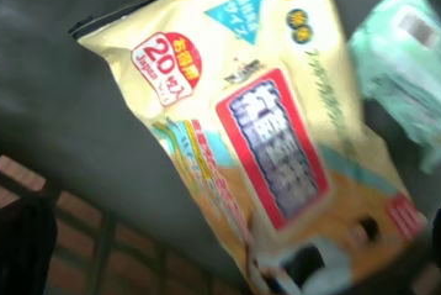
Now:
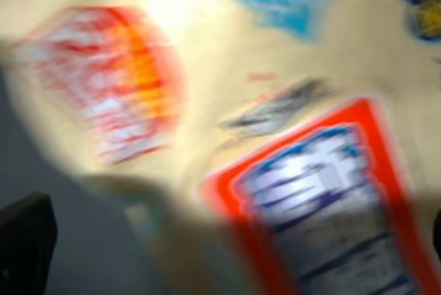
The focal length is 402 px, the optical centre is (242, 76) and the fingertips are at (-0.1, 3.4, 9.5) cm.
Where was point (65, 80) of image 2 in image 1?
[148, 66]
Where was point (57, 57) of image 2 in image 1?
[146, 54]
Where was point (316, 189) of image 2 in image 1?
[260, 107]
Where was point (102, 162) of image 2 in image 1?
[165, 104]
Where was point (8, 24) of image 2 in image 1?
[123, 42]
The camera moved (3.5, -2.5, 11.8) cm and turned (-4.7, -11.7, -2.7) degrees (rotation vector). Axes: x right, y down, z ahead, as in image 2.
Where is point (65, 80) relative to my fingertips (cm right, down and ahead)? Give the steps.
Match in image 1: (148, 66)
Lens distortion: small
Without the rotation = (148, 66) rotated by (4.7, 11.7, 2.7) degrees = (233, 31)
Disparity in x = 233 - 65 = 168 px
Pixels from centre = 233 - 242 = -9 px
Depth = (focal length · move right - pixels from centre · move ahead) / disparity = (402 · 3.5 - (-9) · 11.8) / 168 = (1407 - (-106.2)) / 168 = 1513.2 / 168 = 9.0 cm
Right of the camera = (x - centre x) · depth / focal length = (65 - 242) · 9.0 / 402 = -4.0 cm
Down from the camera = (y - centre y) · depth / focal length = (80 - 76) · 9.0 / 402 = 0.1 cm
From the fingertips = (right, down, depth) - fingertips = (-4.0, 0.1, 9.0) - (-0.1, 3.4, 9.5) = (-3.9, -3.3, -0.5) cm
Between the fingers? no
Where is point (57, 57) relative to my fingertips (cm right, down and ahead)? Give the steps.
Match in image 1: (146, 54)
Lens distortion: small
Without the rotation = (146, 54) rotated by (4.7, 11.7, 2.7) degrees = (231, 19)
Disparity in x = 231 - 57 = 174 px
Pixels from centre = 231 - 242 = -11 px
Depth = (focal length · move right - pixels from centre · move ahead) / disparity = (402 · 3.5 - (-11) · 11.8) / 174 = (1407 - (-129.8)) / 174 = 1536.8 / 174 = 8.8 cm
Right of the camera = (x - centre x) · depth / focal length = (57 - 242) · 8.8 / 402 = -4.0 cm
Down from the camera = (y - centre y) · depth / focal length = (57 - 76) · 8.8 / 402 = -0.4 cm
From the fingertips = (right, down, depth) - fingertips = (-4.0, -0.4, 8.8) - (-0.1, 3.4, 9.5) = (-3.9, -3.8, -0.7) cm
Between the fingers? no
